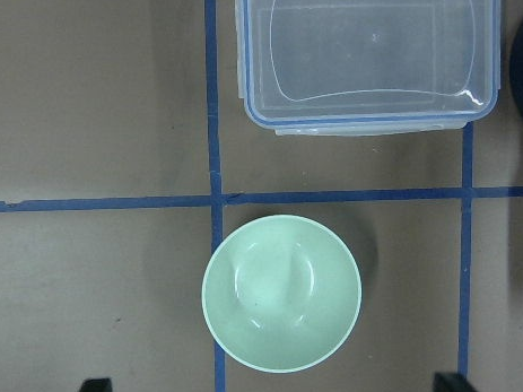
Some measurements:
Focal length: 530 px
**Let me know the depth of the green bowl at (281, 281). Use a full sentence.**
The distance from the camera to the green bowl is 48 centimeters.

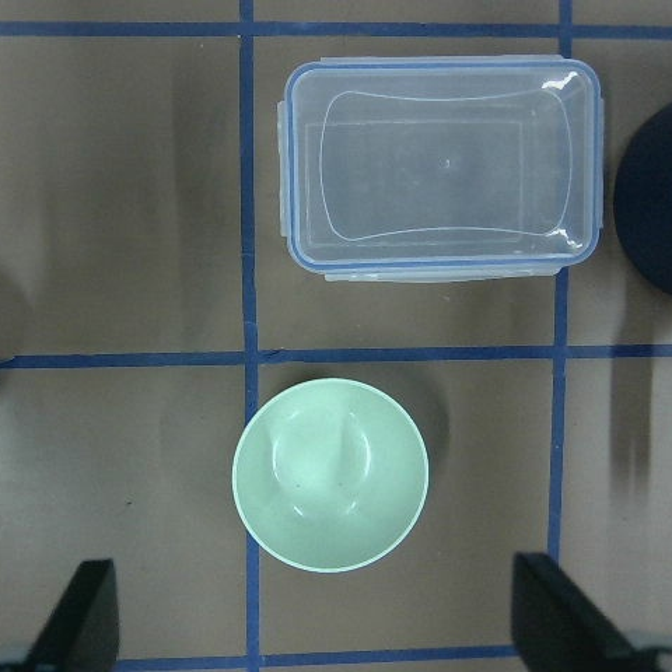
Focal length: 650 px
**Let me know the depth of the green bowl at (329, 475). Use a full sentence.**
The distance from the camera to the green bowl is 49 centimeters.

